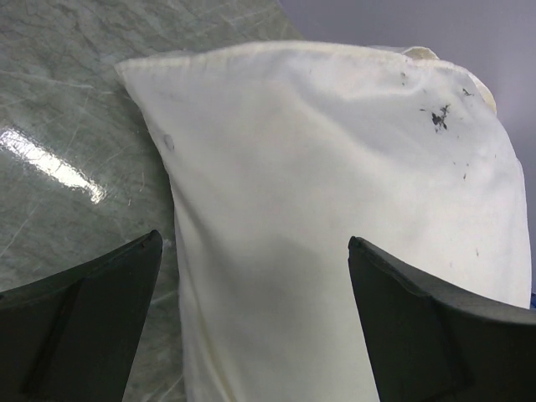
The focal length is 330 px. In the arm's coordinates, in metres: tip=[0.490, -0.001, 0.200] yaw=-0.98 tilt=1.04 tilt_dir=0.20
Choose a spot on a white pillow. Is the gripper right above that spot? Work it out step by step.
White pillow: pixel (300, 146)
Where the gripper would land: (154, 228)
Error right in the image ≈ 0.057 m
Error up in the image ≈ 0.058 m
Image right, in the arm's axes = (cos(yaw), sin(yaw)) = (cos(-0.98), sin(-0.98)) = (0.557, -0.830)
Image up, in the arm's axes = (-sin(yaw), cos(yaw)) = (0.830, 0.557)
Move = error right * image right + error up * image up = 0.057 * (0.557, -0.830) + 0.058 * (0.830, 0.557) = (0.080, -0.015) m
New position = tip + move = (0.490, -0.001) + (0.080, -0.015) = (0.570, -0.016) m
Distance to move = sqrt(0.080^2 + (-0.015)^2) = 0.081 m
Lined up (within 0.02 m)? 0.081 >= 0.02, so no
